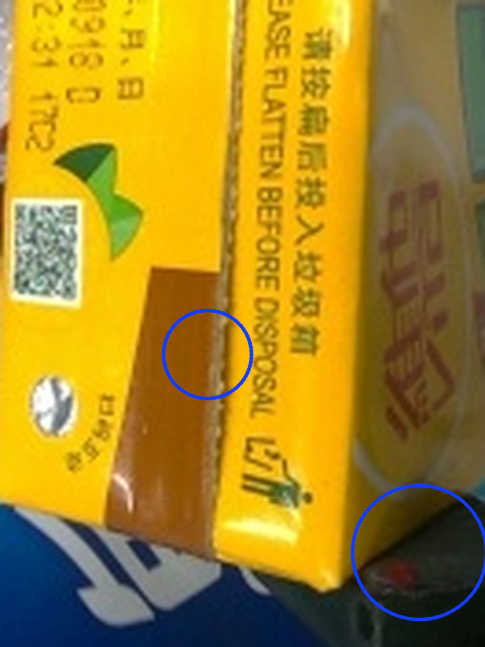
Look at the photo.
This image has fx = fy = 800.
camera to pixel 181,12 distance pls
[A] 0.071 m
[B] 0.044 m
A
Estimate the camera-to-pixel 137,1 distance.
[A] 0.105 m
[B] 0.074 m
B
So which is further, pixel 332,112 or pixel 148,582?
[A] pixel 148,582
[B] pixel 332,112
A
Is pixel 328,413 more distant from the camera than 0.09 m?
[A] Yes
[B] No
B
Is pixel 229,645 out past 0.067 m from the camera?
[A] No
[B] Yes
B
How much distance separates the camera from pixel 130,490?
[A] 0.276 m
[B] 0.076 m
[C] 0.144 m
B
